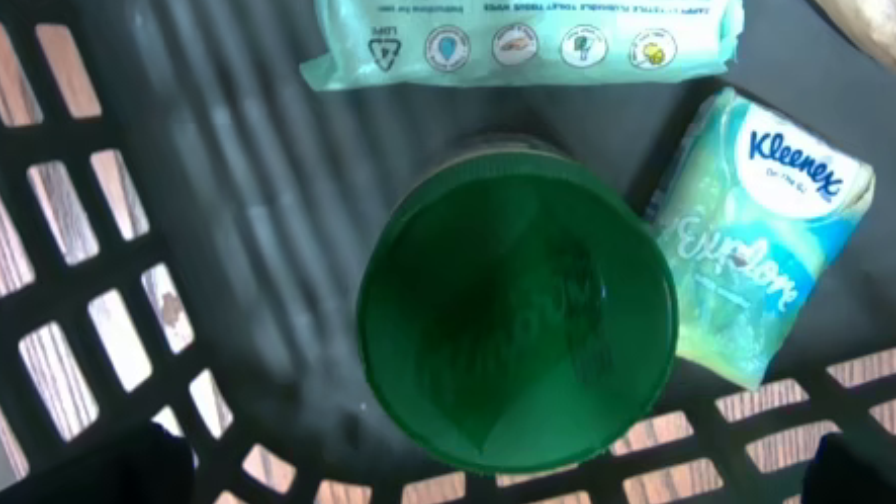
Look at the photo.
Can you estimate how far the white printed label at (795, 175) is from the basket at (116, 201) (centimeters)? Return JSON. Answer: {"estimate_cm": 18.8}
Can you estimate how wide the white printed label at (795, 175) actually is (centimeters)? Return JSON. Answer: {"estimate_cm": 2.3}
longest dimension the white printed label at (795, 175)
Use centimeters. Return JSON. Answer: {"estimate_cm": 3.5}
